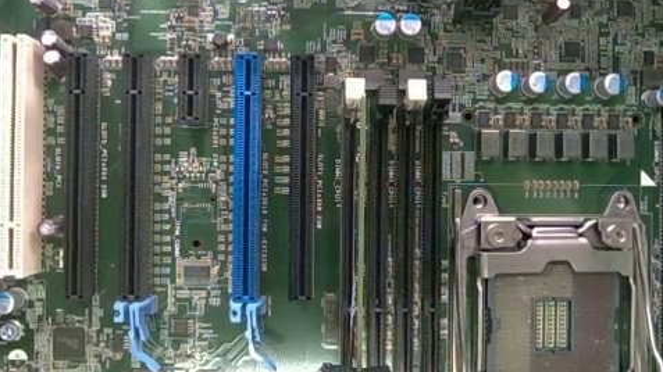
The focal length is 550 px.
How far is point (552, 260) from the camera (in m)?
0.204
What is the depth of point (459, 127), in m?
0.210
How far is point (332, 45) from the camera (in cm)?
20.9
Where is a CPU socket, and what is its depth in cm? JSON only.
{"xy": [556, 353], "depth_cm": 20.8}
